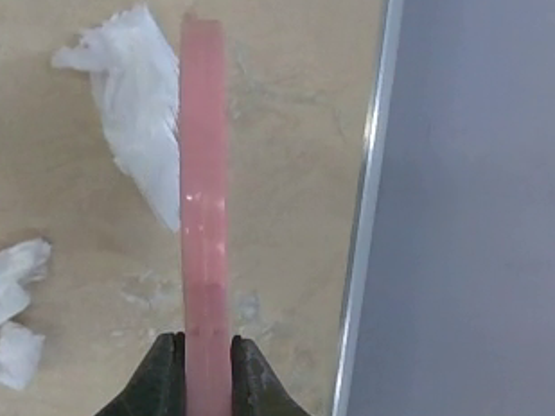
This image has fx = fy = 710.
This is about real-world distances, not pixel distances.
Q1. For the log: distance between the spot at (67, 289) and the spot at (132, 51)?
A1. about 4.0 in

Q2. Checking: how far is the spot at (290, 34) from my camera right now?
A2. about 13.1 in

Q3. camera to the spot at (119, 34) distance pls
A3. about 10.8 in

Q4. So how far away from us is the spot at (381, 293) in this picture?
A4. about 16.1 in

Q5. Given the spot at (514, 216) and the spot at (132, 51), return the one farther from the camera.
A5. the spot at (514, 216)

